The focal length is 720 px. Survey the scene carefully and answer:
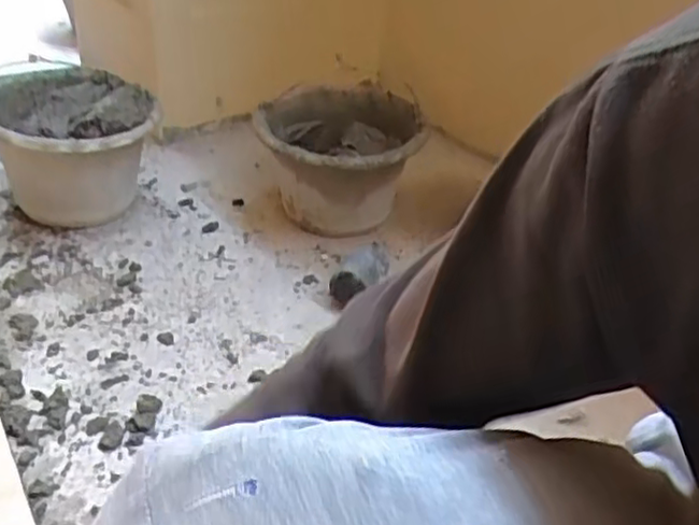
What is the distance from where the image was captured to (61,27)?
1745 millimetres

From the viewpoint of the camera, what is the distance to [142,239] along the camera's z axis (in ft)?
3.402

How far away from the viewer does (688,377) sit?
25.0 cm

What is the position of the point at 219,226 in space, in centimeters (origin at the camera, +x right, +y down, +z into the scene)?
(-19.3, -5.4, 107.9)

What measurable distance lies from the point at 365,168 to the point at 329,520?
0.793 metres

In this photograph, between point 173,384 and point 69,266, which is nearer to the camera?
point 173,384

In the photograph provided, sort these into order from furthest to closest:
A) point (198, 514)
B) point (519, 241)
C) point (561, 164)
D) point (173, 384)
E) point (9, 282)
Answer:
point (9, 282) > point (173, 384) > point (519, 241) > point (561, 164) > point (198, 514)

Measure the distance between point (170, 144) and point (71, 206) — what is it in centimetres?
30.1

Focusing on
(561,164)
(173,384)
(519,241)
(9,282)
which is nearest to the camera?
(561,164)

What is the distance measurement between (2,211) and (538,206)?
1023mm

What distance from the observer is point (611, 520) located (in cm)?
29.2

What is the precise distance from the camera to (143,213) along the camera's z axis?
3.626ft

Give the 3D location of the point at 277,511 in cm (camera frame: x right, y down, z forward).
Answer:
(-2.0, 6.9, 20.1)

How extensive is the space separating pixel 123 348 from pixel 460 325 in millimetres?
626

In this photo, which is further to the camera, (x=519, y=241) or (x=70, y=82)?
(x=70, y=82)

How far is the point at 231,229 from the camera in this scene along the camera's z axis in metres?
1.074

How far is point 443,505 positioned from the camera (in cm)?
23.1

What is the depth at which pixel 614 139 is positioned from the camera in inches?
8.96

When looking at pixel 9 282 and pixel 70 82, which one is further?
pixel 70 82

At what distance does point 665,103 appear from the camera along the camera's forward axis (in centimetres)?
21.7

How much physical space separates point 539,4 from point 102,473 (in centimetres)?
58.0

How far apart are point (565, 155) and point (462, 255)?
0.069 metres

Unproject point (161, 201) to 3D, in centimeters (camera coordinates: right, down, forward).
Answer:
(-29.9, -9.7, 115.1)
